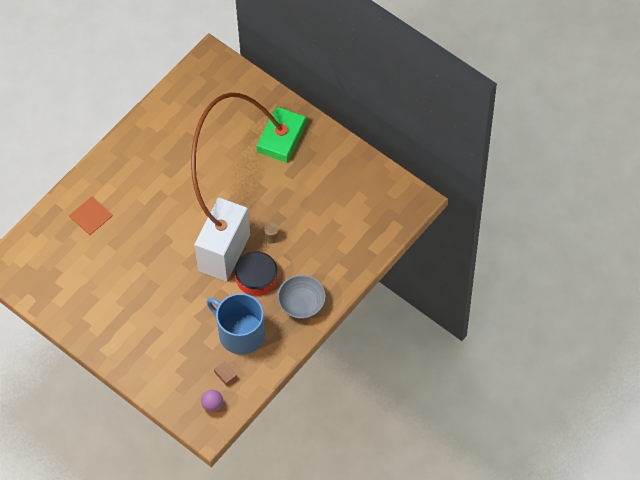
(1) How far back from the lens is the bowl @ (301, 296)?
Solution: around 13.0 feet
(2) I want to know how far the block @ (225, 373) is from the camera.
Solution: around 12.7 feet
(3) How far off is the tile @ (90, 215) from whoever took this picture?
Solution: around 13.3 feet
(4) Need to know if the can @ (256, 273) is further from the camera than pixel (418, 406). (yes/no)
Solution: no
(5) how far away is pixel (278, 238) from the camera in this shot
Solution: around 13.2 feet
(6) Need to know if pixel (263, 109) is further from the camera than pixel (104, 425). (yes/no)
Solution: no
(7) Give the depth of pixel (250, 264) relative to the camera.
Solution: around 13.0 feet
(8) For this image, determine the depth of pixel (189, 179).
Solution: around 13.4 feet
